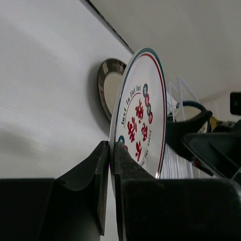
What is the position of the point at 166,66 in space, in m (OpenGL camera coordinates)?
(0.184, 0.219, -0.791)

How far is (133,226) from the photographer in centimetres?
2.9

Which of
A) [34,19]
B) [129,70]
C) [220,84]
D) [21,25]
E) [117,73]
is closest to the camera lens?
[129,70]

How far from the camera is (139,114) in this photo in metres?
0.215

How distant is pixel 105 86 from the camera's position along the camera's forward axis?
1.570 feet

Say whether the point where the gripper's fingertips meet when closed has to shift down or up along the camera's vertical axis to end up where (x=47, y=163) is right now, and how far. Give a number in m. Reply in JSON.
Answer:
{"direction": "down", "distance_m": 0.051}

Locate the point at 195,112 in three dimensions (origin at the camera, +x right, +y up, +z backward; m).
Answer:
(0.258, 0.027, -0.679)

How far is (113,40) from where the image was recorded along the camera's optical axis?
1.946 feet

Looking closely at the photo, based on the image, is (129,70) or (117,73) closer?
(129,70)

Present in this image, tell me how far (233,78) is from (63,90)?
796mm

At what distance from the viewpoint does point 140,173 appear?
0.085 m

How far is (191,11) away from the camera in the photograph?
1.925 ft

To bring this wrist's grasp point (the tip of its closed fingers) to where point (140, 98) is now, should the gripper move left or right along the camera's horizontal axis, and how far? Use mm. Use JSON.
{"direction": "right", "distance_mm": 28}

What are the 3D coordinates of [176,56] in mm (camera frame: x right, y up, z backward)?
(212, 242, -745)

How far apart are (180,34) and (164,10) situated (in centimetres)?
10.8

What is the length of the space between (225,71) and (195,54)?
0.189 metres

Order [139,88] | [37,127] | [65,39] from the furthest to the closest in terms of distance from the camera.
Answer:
[65,39] > [37,127] > [139,88]

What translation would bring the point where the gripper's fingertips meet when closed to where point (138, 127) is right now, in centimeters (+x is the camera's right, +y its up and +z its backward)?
(2.7, 1.0, -7.1)

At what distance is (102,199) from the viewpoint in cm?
9.4

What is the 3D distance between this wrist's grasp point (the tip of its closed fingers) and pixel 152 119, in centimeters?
11.6

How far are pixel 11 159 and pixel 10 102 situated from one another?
0.083 meters

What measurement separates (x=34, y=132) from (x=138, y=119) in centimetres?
17.9

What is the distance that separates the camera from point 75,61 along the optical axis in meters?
0.423

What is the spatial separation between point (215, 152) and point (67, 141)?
0.792ft

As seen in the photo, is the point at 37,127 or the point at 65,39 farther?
the point at 65,39

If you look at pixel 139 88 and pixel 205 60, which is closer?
pixel 139 88

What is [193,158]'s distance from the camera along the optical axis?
0.322 m
